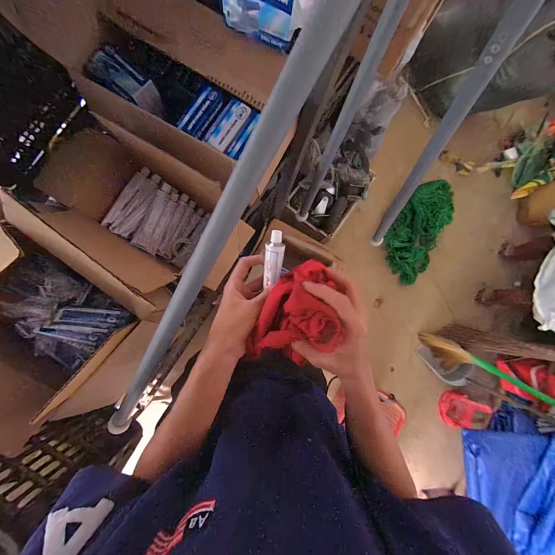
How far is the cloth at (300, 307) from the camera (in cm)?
26.9
